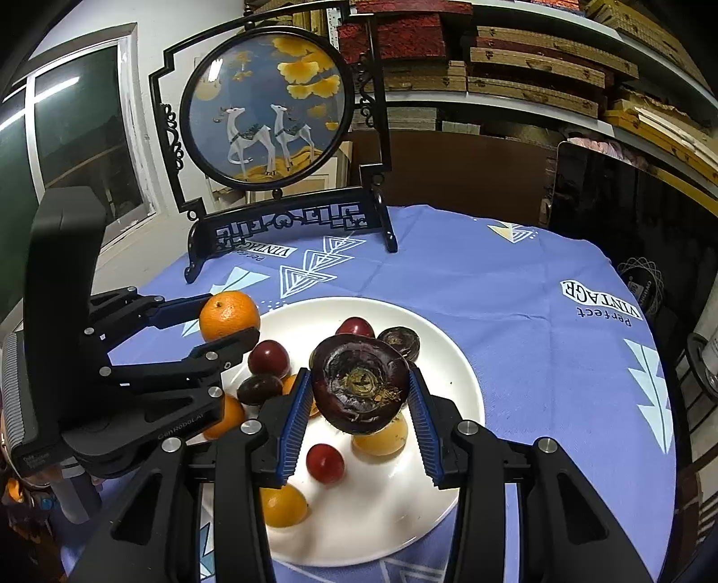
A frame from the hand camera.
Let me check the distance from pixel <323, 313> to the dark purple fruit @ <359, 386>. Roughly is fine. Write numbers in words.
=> one hundred ninety-eight millimetres
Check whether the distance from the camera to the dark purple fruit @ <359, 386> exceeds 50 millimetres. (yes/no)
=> yes
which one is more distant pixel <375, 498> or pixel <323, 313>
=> pixel <323, 313>
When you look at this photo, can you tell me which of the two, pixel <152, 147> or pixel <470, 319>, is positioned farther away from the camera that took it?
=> pixel <152, 147>
